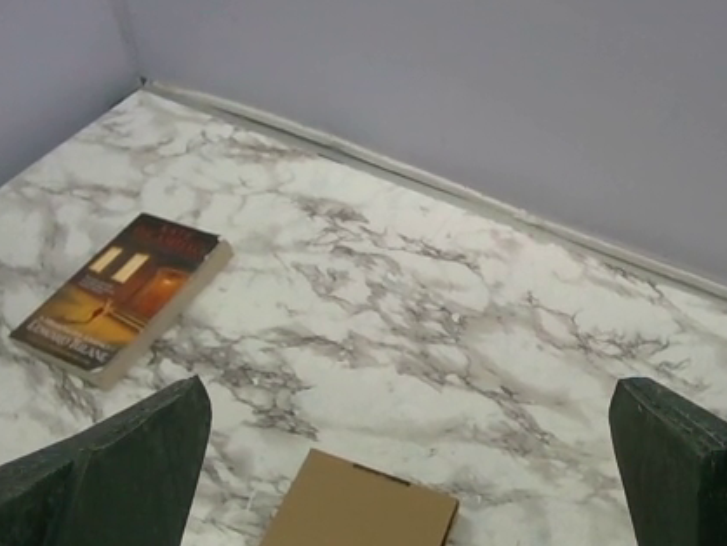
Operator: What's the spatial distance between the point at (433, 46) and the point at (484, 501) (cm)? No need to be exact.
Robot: About 45 cm
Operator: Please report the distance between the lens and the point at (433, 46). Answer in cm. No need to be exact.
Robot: About 71 cm
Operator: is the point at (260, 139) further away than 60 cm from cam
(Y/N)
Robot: Y
